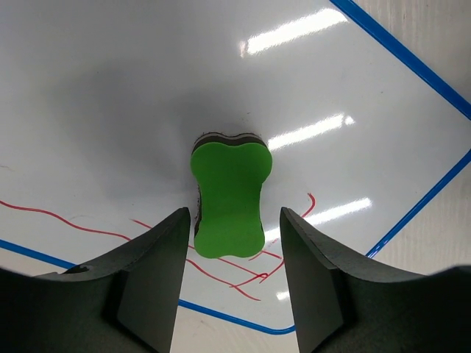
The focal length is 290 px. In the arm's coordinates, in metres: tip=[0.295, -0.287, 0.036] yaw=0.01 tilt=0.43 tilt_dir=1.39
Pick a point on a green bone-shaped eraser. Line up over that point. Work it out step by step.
Green bone-shaped eraser: at (229, 198)
Spot straight below the gripper: (234, 214)
Error right in the picture ~ -0.002 m
Error up in the picture ~ 0.010 m
Picture right, in the arm's axes = (cos(yaw), sin(yaw)) = (cos(0.01), sin(0.01)) = (1.000, 0.010)
Picture up, in the arm's axes = (-sin(yaw), cos(yaw)) = (-0.010, 1.000)
Move = error right * picture right + error up * picture up = -0.002 * (1.000, 0.010) + 0.010 * (-0.010, 1.000) = (-0.002, 0.010) m
New position = tip + move = (0.295, -0.287) + (-0.002, 0.010) = (0.293, -0.277) m
Distance to move = sqrt((-0.002)**2 + 0.010**2) = 0.010 m
Lined up before moving (within 0.02 m)? 0.010 < 0.02, so yes
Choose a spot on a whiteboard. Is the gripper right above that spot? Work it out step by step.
Whiteboard: at (110, 103)
Spot straight below the gripper: (234, 214)
Error right in the picture ~ -0.057 m
Error up in the picture ~ 0.055 m
Picture right, in the arm's axes = (cos(yaw), sin(yaw)) = (cos(0.01), sin(0.01)) = (1.000, 0.010)
Picture up, in the arm's axes = (-sin(yaw), cos(yaw)) = (-0.010, 1.000)
Move = error right * picture right + error up * picture up = -0.057 * (1.000, 0.010) + 0.055 * (-0.010, 1.000) = (-0.058, 0.054) m
New position = tip + move = (0.295, -0.287) + (-0.058, 0.054) = (0.237, -0.233) m
Distance to move = sqrt((-0.058)**2 + 0.054**2) = 0.079 m
Lined up (within 0.02 m)? 0.079 >= 0.02, so no
